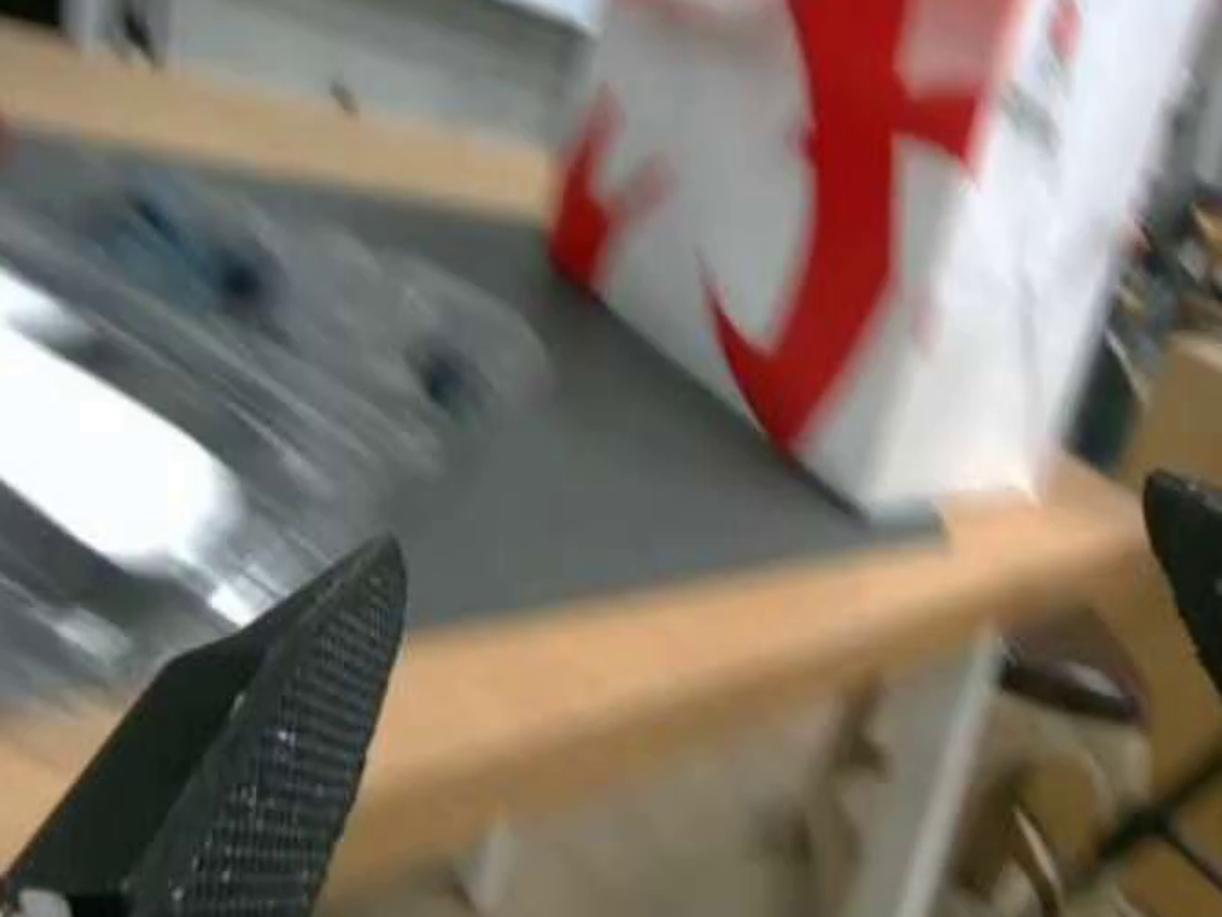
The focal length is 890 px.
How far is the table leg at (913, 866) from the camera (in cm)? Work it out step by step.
Physical size ≈ 7.2 cm
Endpoints: (862, 853), (943, 874)
Size in the image = √((943 - 862)² + (874 - 853)²) = 84 px
Depth = focal length · physical size / size in the image = 890 · 7.2 / 84 = 76.3 cm
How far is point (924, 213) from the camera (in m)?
0.391
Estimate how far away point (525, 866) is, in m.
1.307
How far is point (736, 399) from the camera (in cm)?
47.5
